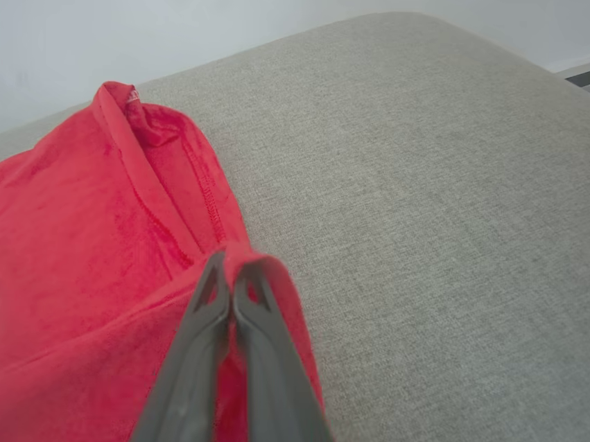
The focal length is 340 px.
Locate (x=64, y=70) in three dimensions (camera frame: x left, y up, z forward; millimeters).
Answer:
(313, 208, 439)

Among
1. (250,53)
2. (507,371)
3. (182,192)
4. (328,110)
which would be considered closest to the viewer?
(507,371)

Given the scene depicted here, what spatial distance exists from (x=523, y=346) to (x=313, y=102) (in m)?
0.198

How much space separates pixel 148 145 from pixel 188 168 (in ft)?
0.122

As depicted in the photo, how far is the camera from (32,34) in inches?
15.84

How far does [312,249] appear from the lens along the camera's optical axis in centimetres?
17.3

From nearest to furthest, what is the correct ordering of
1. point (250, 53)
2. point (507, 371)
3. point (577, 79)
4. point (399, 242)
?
point (507, 371), point (399, 242), point (250, 53), point (577, 79)

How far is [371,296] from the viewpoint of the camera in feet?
0.513

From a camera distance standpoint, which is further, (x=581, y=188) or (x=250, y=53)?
(x=250, y=53)

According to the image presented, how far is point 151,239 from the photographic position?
0.170 metres

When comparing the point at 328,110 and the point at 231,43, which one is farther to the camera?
the point at 231,43

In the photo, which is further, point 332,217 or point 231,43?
point 231,43

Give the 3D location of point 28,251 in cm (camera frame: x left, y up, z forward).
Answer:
(15.2, -1.6, 17.4)

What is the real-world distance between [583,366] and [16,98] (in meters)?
0.622

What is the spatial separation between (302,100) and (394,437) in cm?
22.5

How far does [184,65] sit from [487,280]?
48.7cm

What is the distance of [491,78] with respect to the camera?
27.8cm

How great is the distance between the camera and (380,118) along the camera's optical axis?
244 millimetres

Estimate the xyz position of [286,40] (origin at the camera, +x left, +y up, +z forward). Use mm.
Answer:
(10, 187, 372)

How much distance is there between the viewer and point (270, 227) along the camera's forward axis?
183 mm

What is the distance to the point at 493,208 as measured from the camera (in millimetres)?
187

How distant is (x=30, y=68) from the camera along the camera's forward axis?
42.1 cm

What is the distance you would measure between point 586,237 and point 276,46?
0.305 m
